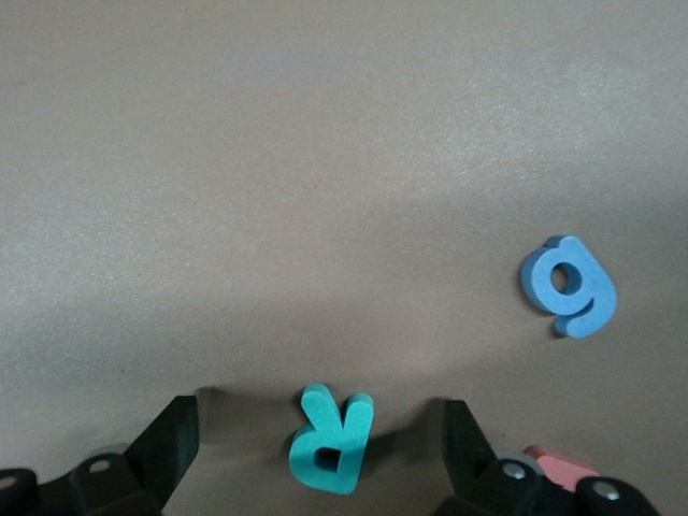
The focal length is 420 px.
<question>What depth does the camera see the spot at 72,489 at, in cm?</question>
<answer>Roughly 9.7 cm.</answer>
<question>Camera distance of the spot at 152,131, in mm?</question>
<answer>Maybe 145 mm.</answer>
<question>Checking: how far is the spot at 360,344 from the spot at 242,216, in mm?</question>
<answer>Roughly 62 mm in a straight line.</answer>
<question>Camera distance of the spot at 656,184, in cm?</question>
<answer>Its depth is about 14.7 cm.</answer>
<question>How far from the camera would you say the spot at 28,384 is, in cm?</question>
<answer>14.9 cm or so.</answer>
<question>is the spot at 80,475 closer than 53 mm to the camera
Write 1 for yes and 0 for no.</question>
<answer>0</answer>
